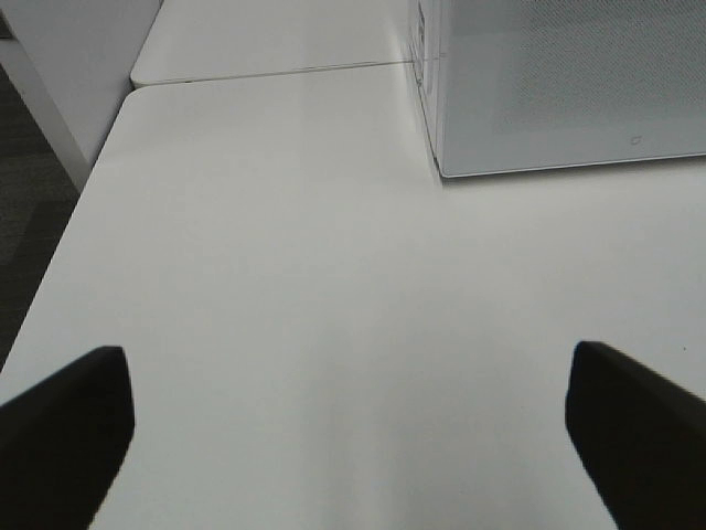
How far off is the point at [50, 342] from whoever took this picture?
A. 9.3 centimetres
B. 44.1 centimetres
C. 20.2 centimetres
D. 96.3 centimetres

B.

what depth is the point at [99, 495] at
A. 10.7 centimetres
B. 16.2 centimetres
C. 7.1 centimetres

A.

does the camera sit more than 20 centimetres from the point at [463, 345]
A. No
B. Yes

B.

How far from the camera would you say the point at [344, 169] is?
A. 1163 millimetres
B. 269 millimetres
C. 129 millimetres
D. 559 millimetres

D.

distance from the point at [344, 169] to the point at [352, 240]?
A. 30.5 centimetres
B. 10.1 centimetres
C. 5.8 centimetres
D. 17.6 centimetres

B.

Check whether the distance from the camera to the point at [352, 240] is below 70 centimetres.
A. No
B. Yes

B.

